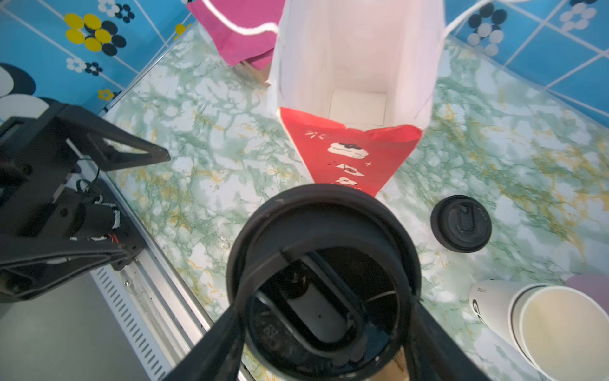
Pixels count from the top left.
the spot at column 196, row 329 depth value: 38.4 centimetres
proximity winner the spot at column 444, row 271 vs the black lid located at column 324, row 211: The black lid located at column 324, row 211
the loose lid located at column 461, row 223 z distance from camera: 34.3 centimetres
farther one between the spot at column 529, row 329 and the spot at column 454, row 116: The spot at column 454, row 116
